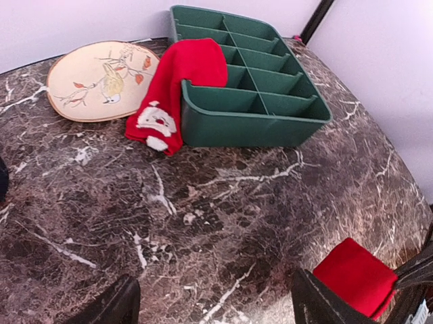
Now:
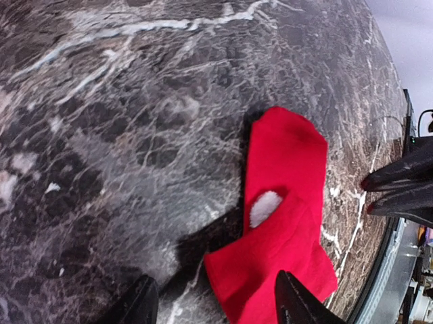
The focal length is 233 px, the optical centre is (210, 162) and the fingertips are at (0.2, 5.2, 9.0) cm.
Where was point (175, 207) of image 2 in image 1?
[246, 242]
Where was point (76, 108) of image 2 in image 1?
[219, 201]
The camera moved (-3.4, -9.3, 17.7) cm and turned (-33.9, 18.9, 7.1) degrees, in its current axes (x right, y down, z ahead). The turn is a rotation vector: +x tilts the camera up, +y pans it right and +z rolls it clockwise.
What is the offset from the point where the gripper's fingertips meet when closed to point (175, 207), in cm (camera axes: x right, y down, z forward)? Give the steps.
In image 1: (246, 242)
Lens distortion: small
Corrected for the turn = (246, 242) rotated by (33.9, -18.9, -7.1) degrees = (167, 99)
Parallax in y = 99 - 207 = -108 px
Pixels from centre = 99 - 162 = -63 px
Depth = (focal length × move down - pixels from centre × move ahead) / parallax = (233 × (-9.3) - (-63) × 17.7) / (-108) = (-2166.9 - (-1115.1)) / (-108) = -1051.8 / (-108) = 9.7 cm
Right of the camera = (x - centre x) × depth / focal length = (175 - 210) × 9.7 / 233 = -1.5 cm
Down from the camera = (y - centre y) × depth / focal length = (207 - 162) × 9.7 / 233 = 1.9 cm
From the fingertips = (right, down, depth) - fingertips = (-1.5, 1.9, 9.7) - (0.2, 5.2, 9.0) = (-1.7, -3.3, 0.7) cm
Would closing now pinch that exact spot? no
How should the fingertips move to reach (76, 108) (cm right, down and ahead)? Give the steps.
In image 1: (219, 201)
Lens distortion: too large to triangulate
Depth ≈ 8.3 cm
Right of the camera ≈ -5.5 cm
Down from the camera ≈ -2.2 cm
From the fingertips = (right, down, depth) - fingertips = (-5.5, -2.2, 8.3) - (0.2, 5.2, 9.0) = (-5.7, -7.4, -0.7) cm
Would closing now pinch that exact spot? no
